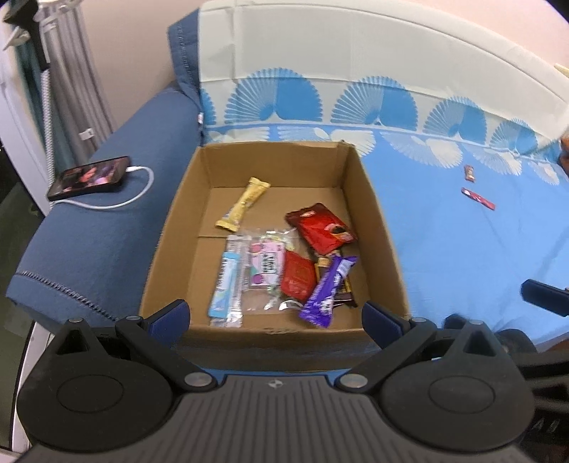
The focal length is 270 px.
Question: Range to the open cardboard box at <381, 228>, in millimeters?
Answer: 328 millimeters.

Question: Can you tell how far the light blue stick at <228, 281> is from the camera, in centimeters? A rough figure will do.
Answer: 37 centimeters.

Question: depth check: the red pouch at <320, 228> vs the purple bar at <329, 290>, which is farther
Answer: The red pouch.

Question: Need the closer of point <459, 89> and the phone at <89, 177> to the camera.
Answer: The phone at <89, 177>.

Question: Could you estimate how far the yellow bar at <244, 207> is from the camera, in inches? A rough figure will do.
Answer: 18 inches.

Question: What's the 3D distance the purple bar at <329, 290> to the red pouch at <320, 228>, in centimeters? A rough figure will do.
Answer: 14 centimeters.

